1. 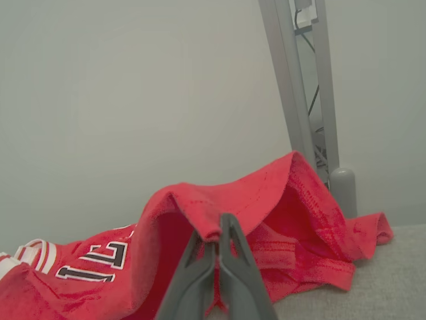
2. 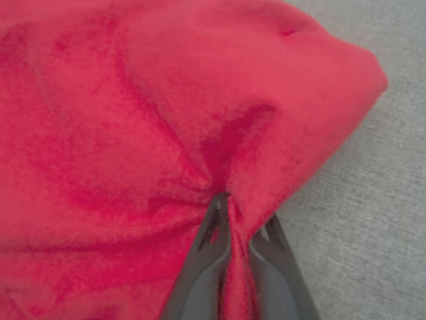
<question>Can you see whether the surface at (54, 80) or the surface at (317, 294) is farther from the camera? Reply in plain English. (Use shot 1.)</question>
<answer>My answer is the surface at (54, 80).</answer>
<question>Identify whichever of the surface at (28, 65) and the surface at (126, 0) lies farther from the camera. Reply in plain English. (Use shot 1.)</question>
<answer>the surface at (28, 65)</answer>
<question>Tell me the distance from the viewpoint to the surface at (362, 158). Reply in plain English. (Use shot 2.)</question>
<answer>The surface at (362, 158) sits about 12.1 centimeters away.</answer>
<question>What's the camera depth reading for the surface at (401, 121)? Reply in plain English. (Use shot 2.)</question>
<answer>It's 12.5 centimeters away.</answer>
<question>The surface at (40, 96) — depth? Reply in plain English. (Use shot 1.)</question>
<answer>44.9 centimeters or so.</answer>
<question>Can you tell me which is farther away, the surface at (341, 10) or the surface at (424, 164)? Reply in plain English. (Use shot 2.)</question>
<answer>The surface at (341, 10) is further away.</answer>
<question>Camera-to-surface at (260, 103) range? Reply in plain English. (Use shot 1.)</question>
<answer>The camera is 39.8 centimeters from the surface at (260, 103).</answer>
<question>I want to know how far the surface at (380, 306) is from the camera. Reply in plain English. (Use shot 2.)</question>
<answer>It's about 9.7 centimeters away.</answer>
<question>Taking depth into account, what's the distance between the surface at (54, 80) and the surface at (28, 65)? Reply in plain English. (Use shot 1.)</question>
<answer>About 4.3 centimeters apart.</answer>
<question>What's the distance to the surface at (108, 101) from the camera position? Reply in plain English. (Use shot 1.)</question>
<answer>About 43.5 centimeters from the camera.</answer>
